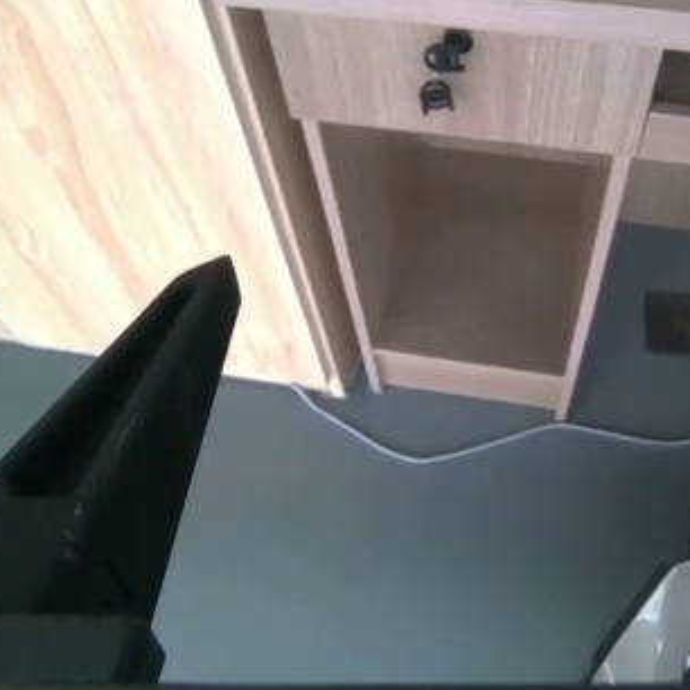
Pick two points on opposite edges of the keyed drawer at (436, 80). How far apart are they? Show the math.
True size ≈ 28.2 cm
Edge pixels: (277, 64), (648, 102)
Size in pixels = √((648 - 277)² + (102 - 64)²) = 373 px
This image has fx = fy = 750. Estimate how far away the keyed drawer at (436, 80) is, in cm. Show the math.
Depth = focal length × true size / size in pixels = 750 × 28.2 / 373 = 56.7 cm
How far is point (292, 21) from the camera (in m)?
0.54
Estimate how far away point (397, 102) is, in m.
0.58
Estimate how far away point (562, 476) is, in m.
1.02
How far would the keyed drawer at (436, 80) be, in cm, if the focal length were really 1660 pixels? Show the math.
Depth = focal length × true size / size in pixels = 1660 × 28.2 / 373 = 125.5 cm
